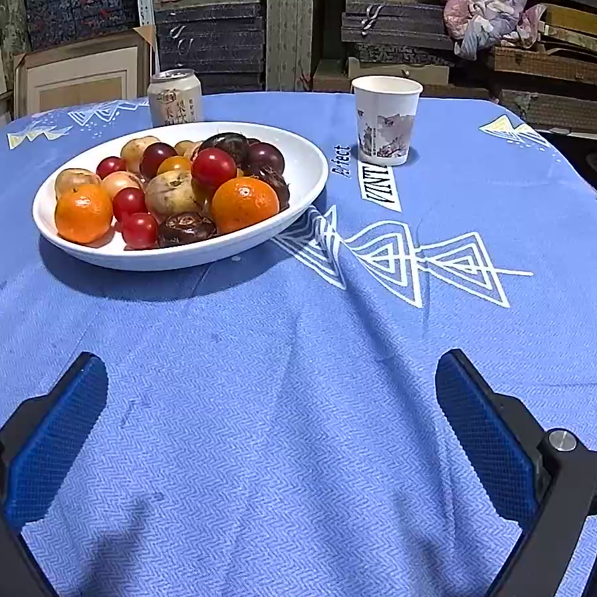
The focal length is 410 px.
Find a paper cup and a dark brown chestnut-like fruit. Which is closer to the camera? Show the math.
Paper cup: pixel (387, 102), depth ≈ 37.5 cm
Dark brown chestnut-like fruit: pixel (183, 228), depth ≈ 27.2 cm
Comparison: 27.2 < 37.5
Closer: dark brown chestnut-like fruit
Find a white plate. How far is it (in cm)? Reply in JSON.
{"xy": [305, 162], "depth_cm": 36.9}
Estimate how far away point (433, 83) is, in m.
1.25
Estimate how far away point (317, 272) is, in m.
0.28
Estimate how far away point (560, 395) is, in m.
0.17
